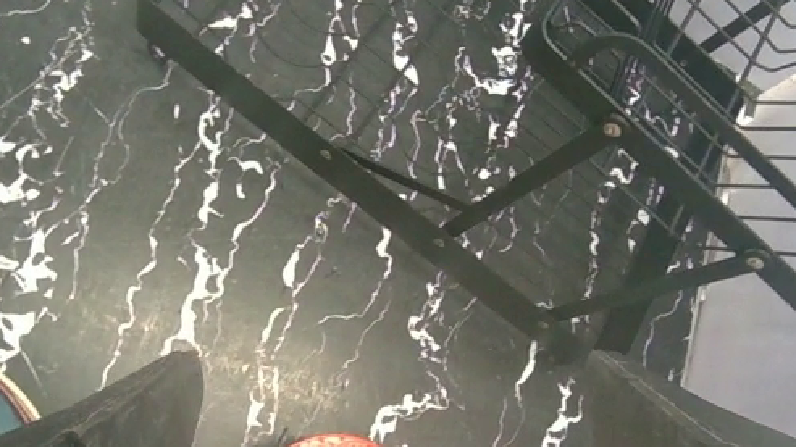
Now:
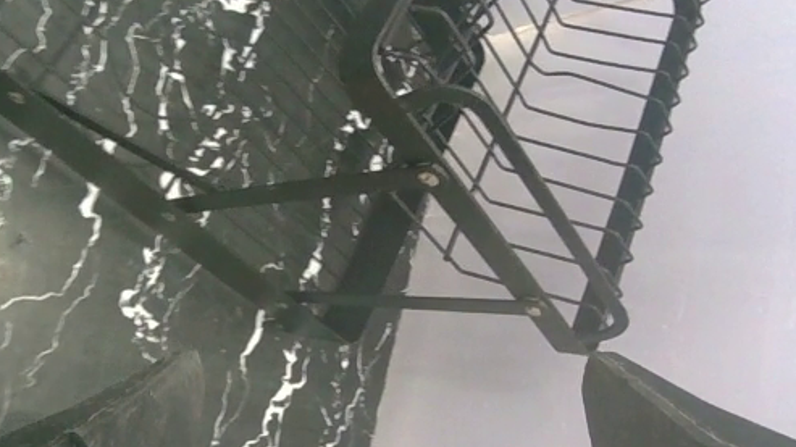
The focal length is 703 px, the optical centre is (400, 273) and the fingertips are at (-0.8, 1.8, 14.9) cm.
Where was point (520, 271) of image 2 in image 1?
[741, 230]
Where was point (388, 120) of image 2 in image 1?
[566, 81]
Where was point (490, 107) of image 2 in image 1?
[655, 57]
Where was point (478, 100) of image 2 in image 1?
[640, 47]
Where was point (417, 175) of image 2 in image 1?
[602, 129]
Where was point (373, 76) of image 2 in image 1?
[547, 47]
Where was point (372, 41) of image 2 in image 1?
[542, 17]
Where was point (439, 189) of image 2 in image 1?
[625, 139]
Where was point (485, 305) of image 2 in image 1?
[712, 272]
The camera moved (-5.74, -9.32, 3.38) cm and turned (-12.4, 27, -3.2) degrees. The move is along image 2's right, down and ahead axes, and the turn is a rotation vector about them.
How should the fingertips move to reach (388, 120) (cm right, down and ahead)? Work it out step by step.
In image 1: (566, 81)
Lens distortion: small
Corrected for the turn = (566, 81) rotated by (12.4, -27, 3.2) degrees = (243, -96)
Parallax in y = -96 - 120 = -216 px
Pixels from centre = -96 - 273 = -369 px
Depth = (focal length × move down - pixels from centre × move ahead) / parallax = (703 × (-9.32) - (-369) × 3.38) / (-216) = (-6551.96 - (-1247.22)) / (-216) = -5304.74 / (-216) = 24.6 cm
Right of the camera = (x - centre x) × depth / focal length = (388 - 400) × 24.6 / 703 = -0.4 cm
Down from the camera = (y - centre y) × depth / focal length = (120 - 273) × 24.6 / 703 = -5.4 cm
Offset = (right, down, depth) - fingertips = (-0.4, -5.4, 24.6) - (-0.8, 1.8, 14.9) = (0.4, -7.2, 9.7) cm
Would closing now pinch that exact spot? no
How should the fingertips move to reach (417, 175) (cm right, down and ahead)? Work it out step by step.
In image 1: (602, 129)
Lens distortion: small
Corrected for the turn = (602, 129) rotated by (12.4, -27, 3.2) degrees = (277, -33)
Parallax in y = -33 - 175 = -208 px
Pixels from centre = -33 - 273 = -306 px
Depth = (focal length × move down - pixels from centre × move ahead) / parallax = (703 × (-9.32) - (-306) × 3.38) / (-208) = (-6551.96 - (-1034.28)) / (-208) = -5517.68 / (-208) = 26.5 cm
Right of the camera = (x - centre x) × depth / focal length = (417 - 400) × 26.5 / 703 = 0.6 cm
Down from the camera = (y - centre y) × depth / focal length = (175 - 273) × 26.5 / 703 = -3.7 cm
Offset = (right, down, depth) - fingertips = (0.6, -3.7, 26.5) - (-0.8, 1.8, 14.9) = (1.4, -5.5, 11.6) cm
Would closing now pinch that exact spot? no
